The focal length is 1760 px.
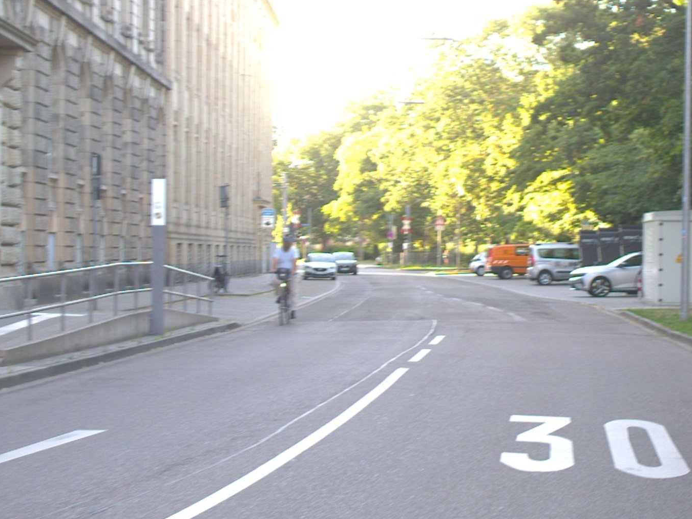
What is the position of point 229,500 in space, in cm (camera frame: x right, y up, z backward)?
(-68, -139, -1020)

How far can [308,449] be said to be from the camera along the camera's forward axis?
12742 mm

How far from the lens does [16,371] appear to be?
19478 mm

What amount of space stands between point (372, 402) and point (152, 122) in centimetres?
3697

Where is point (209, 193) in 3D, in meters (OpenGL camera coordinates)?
(-5.38, 2.59, -69.22)

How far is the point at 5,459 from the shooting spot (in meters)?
12.2

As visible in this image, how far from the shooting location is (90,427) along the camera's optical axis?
14383 mm

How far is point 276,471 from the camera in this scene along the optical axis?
11.6 meters

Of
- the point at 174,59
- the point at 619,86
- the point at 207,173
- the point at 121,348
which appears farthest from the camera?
the point at 207,173

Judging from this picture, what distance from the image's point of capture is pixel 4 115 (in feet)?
94.8

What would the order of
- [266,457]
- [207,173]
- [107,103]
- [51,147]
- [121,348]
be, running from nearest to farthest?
1. [266,457]
2. [121,348]
3. [51,147]
4. [107,103]
5. [207,173]

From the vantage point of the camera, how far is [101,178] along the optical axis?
148ft

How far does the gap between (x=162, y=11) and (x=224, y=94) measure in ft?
57.0

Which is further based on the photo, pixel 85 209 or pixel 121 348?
pixel 85 209

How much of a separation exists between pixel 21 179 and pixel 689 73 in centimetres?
1865

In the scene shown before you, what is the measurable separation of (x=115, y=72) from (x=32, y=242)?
612 inches

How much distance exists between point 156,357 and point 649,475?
12.3 metres

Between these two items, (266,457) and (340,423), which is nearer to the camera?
(266,457)

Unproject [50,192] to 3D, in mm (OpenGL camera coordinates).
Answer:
(-6440, 1441, -38162)

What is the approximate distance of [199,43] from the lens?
65935mm

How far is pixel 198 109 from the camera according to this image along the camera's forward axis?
6343cm

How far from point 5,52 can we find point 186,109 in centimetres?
3129

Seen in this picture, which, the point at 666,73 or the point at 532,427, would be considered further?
the point at 666,73
